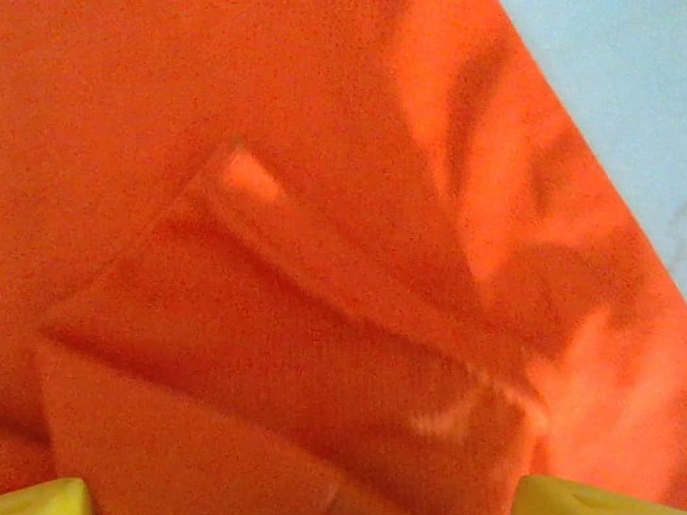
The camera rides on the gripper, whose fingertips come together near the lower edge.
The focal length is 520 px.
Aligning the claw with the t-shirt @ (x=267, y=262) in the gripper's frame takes 0.3 in left and 1.3 in up.
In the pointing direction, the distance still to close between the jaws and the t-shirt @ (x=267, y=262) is 1.5 in.
